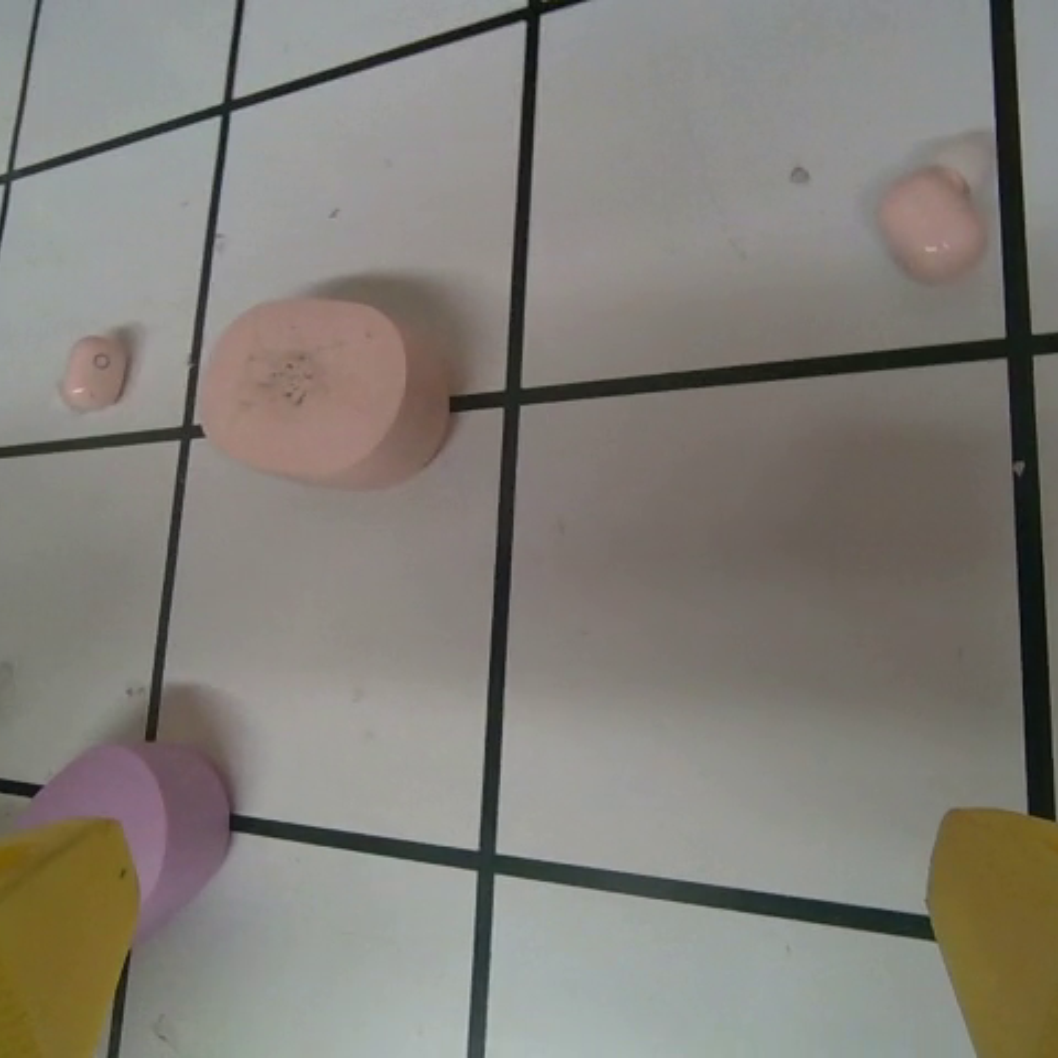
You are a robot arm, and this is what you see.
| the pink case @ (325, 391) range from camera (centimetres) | 18.5 |
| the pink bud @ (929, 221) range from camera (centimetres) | 15.3 |
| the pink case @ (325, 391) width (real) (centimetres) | 4.1 |
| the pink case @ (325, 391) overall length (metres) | 0.059 |
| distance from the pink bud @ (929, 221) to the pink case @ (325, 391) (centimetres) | 12.1 |
